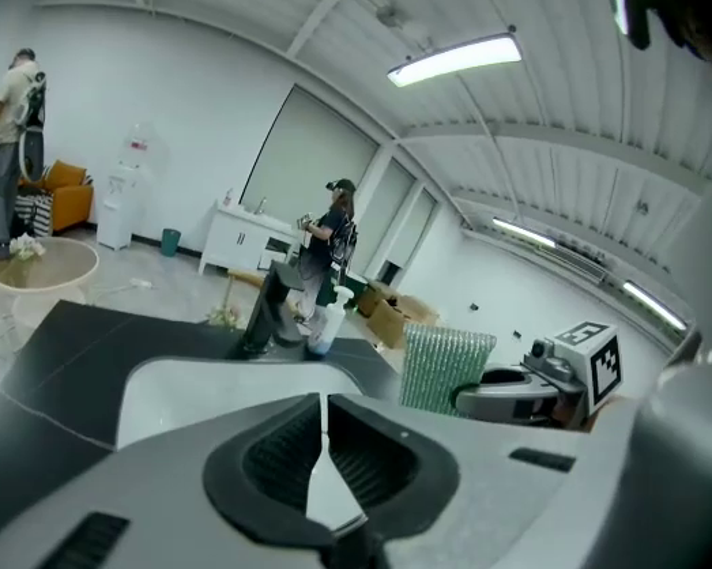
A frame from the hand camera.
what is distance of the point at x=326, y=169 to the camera I'd say 9.3 feet.
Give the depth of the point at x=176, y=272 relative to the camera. Close to 5.5 feet.
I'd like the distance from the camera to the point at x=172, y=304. It's 4.3 feet away.
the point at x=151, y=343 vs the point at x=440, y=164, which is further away The point at x=440, y=164, I'd say.
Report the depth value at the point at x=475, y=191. The depth is 12.1 feet.
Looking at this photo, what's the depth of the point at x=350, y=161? Close to 9.8 feet.
